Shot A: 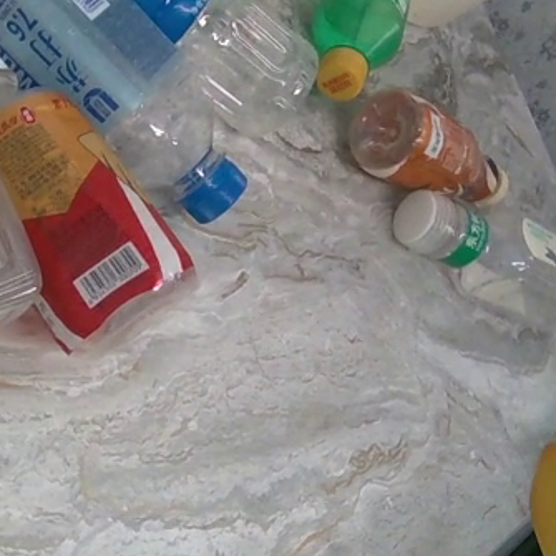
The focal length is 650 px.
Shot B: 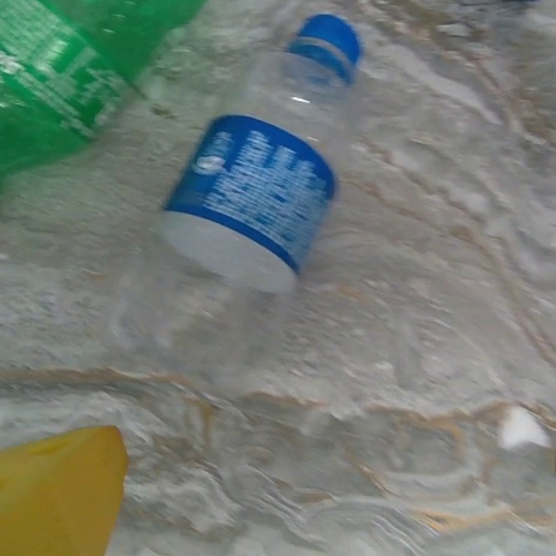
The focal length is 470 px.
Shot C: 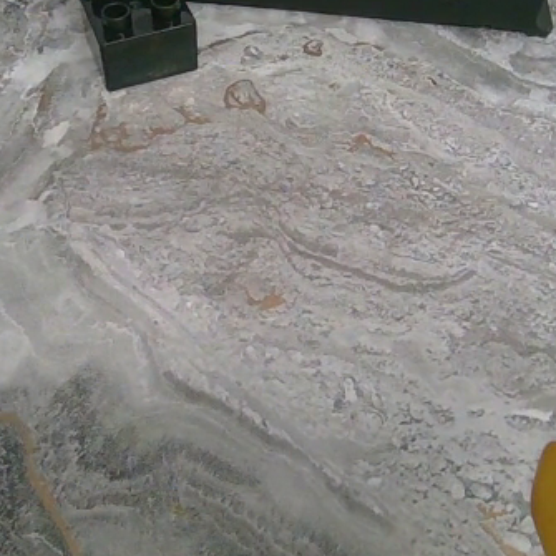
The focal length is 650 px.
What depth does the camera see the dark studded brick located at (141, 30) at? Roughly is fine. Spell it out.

two hundred nine millimetres

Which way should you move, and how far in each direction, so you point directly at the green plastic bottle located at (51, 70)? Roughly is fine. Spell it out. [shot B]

left one hundred millimetres and up sixty-six millimetres

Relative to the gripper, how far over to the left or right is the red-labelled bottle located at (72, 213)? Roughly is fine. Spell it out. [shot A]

left forty-six millimetres

